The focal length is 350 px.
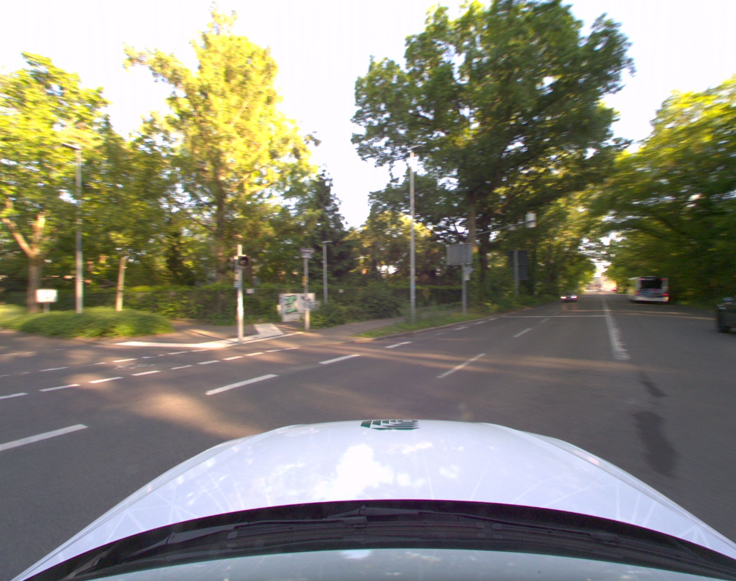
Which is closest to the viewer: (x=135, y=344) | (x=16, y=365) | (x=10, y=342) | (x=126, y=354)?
(x=16, y=365)

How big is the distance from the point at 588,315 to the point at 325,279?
16.6m

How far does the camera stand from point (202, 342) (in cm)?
1309

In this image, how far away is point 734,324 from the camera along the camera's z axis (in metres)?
10.7

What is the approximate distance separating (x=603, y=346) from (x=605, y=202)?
98.1ft

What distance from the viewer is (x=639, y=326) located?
526 inches

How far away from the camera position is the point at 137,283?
27.7 metres

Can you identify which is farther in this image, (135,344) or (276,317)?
(276,317)

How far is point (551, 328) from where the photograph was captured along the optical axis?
14658mm

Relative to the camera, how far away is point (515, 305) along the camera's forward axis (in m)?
29.0

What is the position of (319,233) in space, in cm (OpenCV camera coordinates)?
(-351, -420, 2599)

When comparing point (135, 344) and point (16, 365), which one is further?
point (135, 344)

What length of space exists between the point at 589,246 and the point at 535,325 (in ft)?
192

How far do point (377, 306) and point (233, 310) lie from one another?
742 cm

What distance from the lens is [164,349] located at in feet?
38.5

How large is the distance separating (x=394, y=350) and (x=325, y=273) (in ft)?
40.3

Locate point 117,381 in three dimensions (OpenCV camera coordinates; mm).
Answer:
(-4838, 1746, 7032)

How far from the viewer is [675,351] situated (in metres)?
8.10

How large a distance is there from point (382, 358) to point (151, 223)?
11334 mm

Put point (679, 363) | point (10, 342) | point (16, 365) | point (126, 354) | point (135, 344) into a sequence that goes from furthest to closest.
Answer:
point (10, 342)
point (135, 344)
point (126, 354)
point (16, 365)
point (679, 363)

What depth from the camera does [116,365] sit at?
9.00 m

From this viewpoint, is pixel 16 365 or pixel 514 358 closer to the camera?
pixel 514 358

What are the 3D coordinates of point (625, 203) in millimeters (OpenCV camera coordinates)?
(21552, -7173, 28019)
